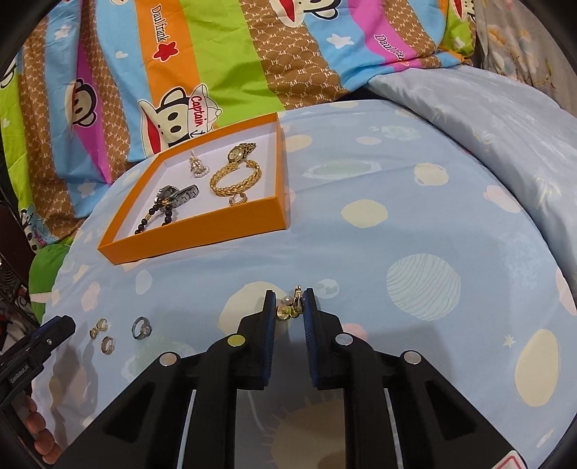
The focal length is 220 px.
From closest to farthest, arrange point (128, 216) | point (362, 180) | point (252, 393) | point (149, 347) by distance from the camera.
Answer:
point (252, 393), point (149, 347), point (362, 180), point (128, 216)

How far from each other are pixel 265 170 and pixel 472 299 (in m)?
0.224

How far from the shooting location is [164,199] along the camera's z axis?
224 mm

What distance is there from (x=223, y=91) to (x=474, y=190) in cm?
51.2

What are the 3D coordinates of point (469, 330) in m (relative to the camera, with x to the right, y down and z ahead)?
(0.102, 0.050, 0.089)

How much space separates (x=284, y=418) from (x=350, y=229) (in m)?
0.128

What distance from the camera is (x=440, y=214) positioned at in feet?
0.472

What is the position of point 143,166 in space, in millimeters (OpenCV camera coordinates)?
(-315, -165, 387)

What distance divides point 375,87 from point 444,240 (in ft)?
1.222

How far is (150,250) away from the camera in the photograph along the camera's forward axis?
181 millimetres

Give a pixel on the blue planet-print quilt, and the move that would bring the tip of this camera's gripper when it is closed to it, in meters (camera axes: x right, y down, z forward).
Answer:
(397, 224), offset (0.077, -0.050, 0.020)

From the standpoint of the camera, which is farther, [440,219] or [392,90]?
[392,90]

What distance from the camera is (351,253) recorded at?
0.143 metres

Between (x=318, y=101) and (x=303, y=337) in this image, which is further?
(x=318, y=101)

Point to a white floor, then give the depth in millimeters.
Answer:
(204,201), 226 millimeters

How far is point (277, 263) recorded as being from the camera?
15.3 cm

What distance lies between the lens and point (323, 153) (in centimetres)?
23.2

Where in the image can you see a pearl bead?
[287, 300]

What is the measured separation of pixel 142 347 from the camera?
13.0 cm

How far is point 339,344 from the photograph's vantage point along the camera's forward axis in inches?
2.76
